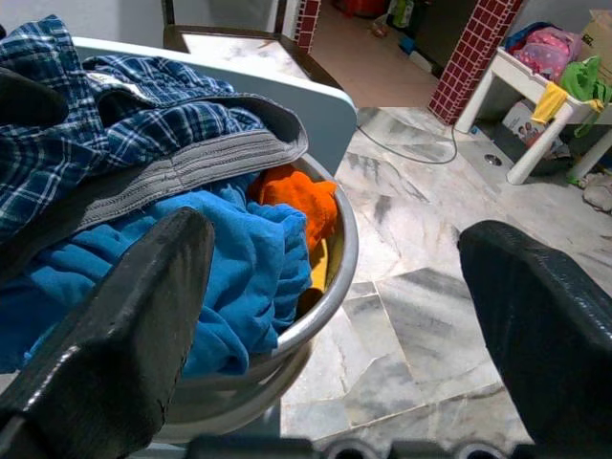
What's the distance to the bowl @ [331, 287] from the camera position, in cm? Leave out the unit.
33.9
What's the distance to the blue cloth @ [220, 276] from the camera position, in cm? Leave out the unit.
24.4
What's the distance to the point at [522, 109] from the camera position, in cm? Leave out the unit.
168.3
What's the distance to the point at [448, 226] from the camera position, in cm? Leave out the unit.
136.0
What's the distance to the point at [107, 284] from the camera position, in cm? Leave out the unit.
6.4
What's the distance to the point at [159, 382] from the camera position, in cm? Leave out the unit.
7.0
